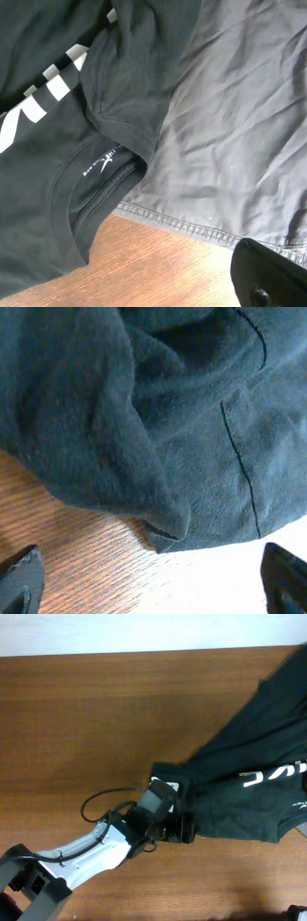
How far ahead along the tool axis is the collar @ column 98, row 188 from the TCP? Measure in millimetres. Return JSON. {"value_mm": 187}
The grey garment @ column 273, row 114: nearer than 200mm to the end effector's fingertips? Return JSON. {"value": false}
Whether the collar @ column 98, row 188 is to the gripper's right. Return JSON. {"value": false}
